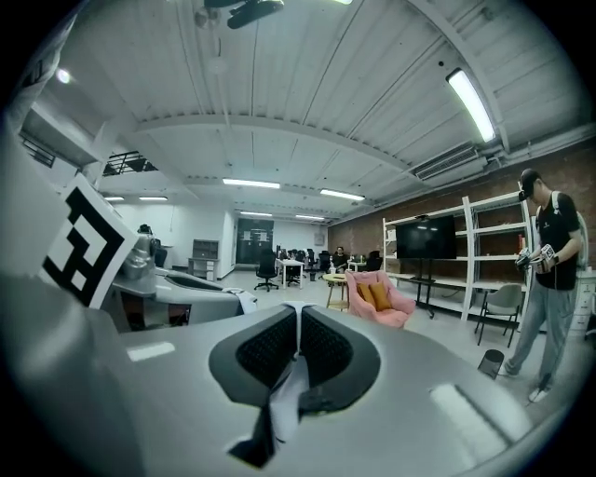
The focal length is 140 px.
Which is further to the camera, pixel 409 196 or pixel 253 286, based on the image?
pixel 253 286

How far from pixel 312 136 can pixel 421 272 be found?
10.049ft

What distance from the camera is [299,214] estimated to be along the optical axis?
5454 mm

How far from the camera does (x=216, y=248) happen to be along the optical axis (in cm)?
409.4

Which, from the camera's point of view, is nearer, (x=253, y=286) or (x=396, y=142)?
(x=396, y=142)

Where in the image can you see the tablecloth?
[291, 398]

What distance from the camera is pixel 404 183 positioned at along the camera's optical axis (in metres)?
2.812

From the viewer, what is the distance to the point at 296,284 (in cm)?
440.6

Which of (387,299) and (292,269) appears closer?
(387,299)

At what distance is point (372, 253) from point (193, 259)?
4.981 meters

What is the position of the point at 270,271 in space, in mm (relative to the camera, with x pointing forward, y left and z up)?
(3814, 846, -994)

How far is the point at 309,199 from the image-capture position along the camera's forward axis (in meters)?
4.628

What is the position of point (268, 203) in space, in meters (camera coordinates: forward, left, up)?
(5.164, 1.214, 1.228)

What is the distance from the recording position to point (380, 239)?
4036mm

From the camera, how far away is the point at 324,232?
6.165 metres

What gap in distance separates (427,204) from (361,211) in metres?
2.403

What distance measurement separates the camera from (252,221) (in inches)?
219.50

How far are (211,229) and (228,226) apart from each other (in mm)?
692
